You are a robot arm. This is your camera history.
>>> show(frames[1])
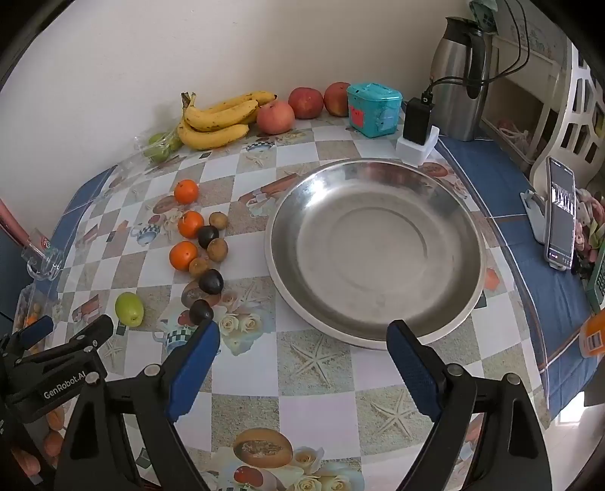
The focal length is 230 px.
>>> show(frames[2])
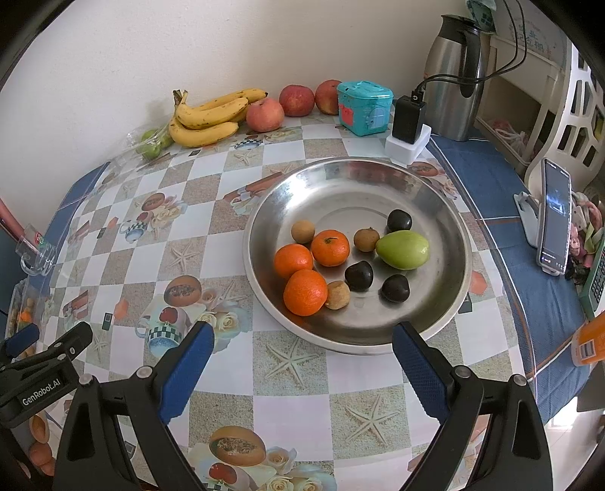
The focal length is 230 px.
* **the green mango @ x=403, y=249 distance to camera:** 202 mm
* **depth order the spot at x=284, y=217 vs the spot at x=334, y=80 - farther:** the spot at x=334, y=80
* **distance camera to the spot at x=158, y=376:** 65 mm
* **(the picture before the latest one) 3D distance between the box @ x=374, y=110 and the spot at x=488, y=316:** 333 mm
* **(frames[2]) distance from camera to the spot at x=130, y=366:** 196 mm
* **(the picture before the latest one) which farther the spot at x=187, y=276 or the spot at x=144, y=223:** the spot at x=144, y=223
